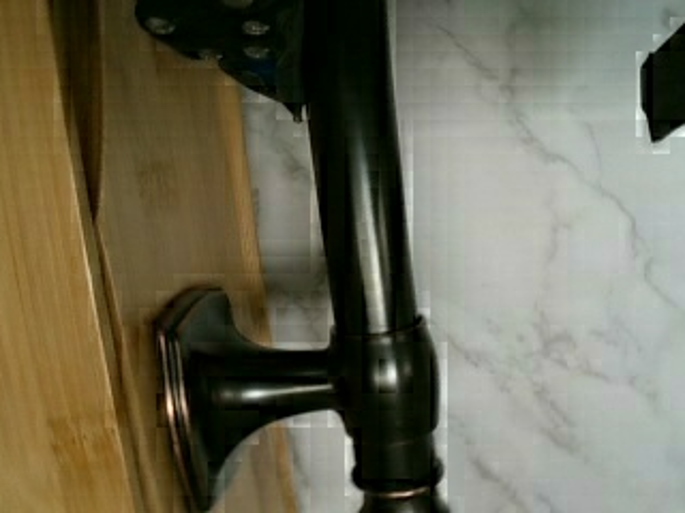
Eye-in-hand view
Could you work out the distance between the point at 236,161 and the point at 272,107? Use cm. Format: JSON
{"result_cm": 2.7}
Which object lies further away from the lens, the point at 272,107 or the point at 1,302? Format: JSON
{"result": "point at 272,107"}
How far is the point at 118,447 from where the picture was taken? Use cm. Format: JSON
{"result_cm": 12.9}
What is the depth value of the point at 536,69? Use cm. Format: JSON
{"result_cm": 22.8}
